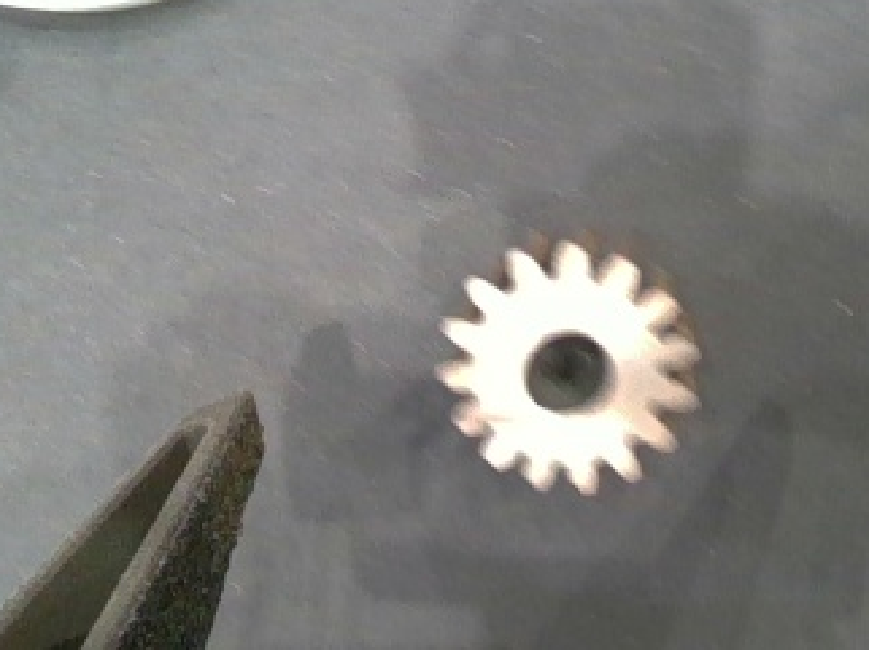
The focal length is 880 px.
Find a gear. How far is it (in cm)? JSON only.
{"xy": [573, 370], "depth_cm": 15.6}
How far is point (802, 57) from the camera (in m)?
0.15
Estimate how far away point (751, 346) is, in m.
0.17
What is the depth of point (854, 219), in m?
0.15
